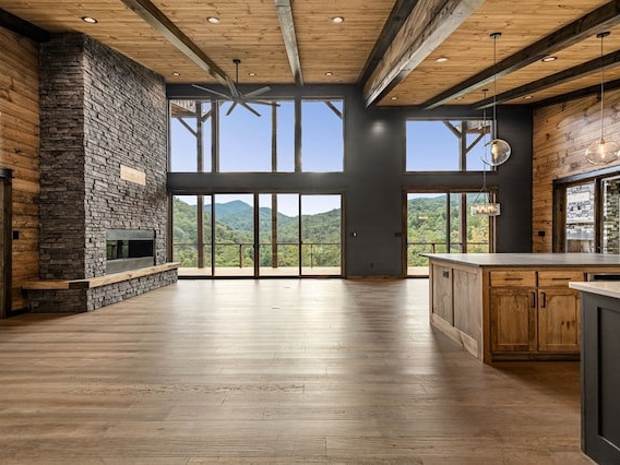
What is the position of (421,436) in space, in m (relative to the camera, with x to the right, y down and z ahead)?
(0.64, 1.16, 2.19)

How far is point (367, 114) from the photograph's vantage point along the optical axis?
9183mm

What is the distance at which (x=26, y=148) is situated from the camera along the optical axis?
552cm

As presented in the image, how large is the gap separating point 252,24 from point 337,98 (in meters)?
3.60

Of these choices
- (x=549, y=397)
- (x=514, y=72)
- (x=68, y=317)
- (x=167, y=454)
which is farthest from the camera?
(x=514, y=72)

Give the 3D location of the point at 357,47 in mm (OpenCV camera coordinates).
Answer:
(840, -3276, 6779)

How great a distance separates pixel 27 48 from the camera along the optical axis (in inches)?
219

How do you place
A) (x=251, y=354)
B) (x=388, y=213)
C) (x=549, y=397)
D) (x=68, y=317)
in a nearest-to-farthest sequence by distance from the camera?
1. (x=549, y=397)
2. (x=251, y=354)
3. (x=68, y=317)
4. (x=388, y=213)

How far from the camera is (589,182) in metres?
7.57

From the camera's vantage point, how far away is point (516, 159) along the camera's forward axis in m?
9.27

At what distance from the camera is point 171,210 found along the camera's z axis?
9369 millimetres

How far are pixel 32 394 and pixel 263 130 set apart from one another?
7.74 meters

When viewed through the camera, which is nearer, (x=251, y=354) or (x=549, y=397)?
(x=549, y=397)

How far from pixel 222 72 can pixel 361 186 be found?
4.02 metres

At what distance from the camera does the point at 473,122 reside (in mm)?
9691

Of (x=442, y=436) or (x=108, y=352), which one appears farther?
(x=108, y=352)

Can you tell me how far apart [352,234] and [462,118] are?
153 inches

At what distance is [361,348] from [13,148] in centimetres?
535

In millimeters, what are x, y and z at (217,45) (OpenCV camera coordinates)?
(-1591, -3229, 6610)

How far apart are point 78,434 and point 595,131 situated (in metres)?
9.02

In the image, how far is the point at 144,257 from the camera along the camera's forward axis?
7.60 m

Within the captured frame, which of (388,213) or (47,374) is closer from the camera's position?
(47,374)

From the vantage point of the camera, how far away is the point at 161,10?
17.5 ft
